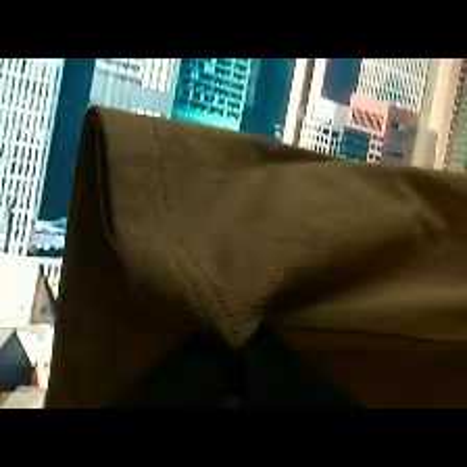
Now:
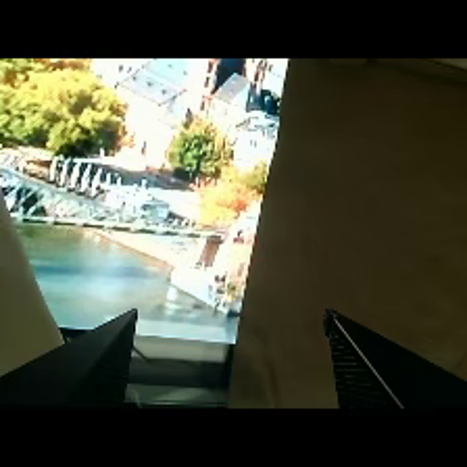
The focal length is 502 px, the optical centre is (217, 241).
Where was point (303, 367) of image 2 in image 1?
out of view
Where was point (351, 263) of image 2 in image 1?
out of view
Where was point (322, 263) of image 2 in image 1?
out of view
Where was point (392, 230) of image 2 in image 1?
out of view
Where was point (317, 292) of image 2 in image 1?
out of view
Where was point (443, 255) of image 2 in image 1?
out of view
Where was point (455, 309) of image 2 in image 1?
out of view
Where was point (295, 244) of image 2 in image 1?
out of view
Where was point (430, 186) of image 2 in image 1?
out of view
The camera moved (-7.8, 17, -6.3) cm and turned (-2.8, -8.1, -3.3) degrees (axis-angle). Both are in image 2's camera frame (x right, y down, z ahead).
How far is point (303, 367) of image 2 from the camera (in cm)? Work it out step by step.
Same point in image 1: out of view, so can't triangulate
Depth by eye ≈ 33.5 cm
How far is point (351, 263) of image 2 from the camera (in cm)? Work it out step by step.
Same point in image 1: out of view, so can't triangulate
Depth by eye ≈ 33.0 cm
